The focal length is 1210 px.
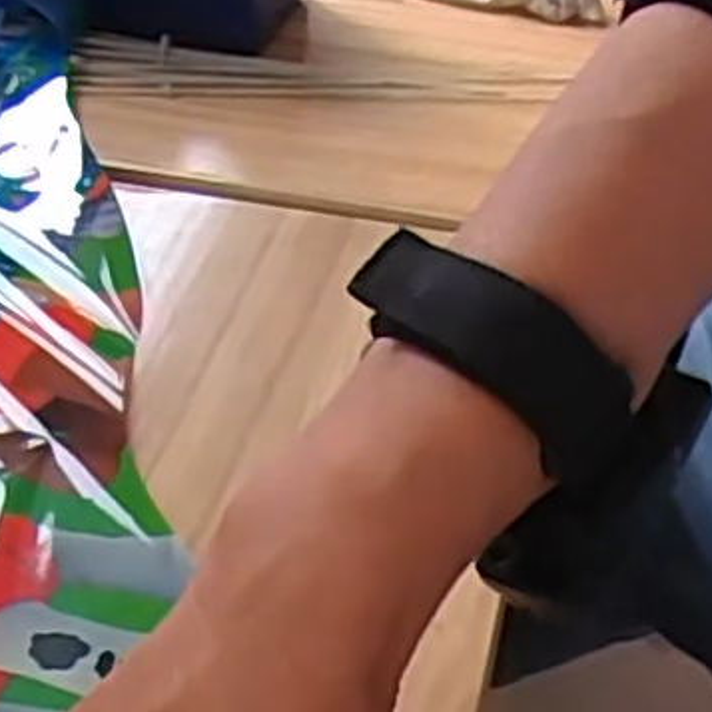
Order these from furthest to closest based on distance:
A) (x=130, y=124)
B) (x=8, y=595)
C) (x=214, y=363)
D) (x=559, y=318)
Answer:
1. (x=130, y=124)
2. (x=214, y=363)
3. (x=8, y=595)
4. (x=559, y=318)

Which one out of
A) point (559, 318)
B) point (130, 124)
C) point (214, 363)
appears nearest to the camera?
point (559, 318)

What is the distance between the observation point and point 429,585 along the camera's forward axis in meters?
0.255

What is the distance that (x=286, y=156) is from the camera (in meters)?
0.562

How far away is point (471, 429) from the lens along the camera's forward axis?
255mm

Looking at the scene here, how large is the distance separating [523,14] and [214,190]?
0.202 meters

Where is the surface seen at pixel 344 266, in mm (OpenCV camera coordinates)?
(-5, -38, 513)

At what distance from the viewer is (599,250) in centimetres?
26.4

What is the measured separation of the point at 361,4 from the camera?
646 mm

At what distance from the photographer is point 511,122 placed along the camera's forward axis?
568mm

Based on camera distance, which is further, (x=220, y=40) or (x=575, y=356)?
(x=220, y=40)

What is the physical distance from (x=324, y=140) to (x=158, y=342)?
140 mm

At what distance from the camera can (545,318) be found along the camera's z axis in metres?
0.259

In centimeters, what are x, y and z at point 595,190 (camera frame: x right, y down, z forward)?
(5.2, -3.6, 26.3)

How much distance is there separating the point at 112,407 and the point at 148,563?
7.8 cm

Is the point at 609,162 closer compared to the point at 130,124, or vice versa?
the point at 609,162

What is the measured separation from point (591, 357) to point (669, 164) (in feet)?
0.147

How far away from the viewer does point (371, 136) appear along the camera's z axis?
1.851 ft

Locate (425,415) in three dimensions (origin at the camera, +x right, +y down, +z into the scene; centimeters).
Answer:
(1.5, 1.2, 25.6)

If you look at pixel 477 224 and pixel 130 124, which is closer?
pixel 477 224

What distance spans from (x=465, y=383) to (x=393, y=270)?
0.033 meters

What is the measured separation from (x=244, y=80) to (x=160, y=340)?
0.177 meters

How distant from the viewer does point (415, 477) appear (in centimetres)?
25.2
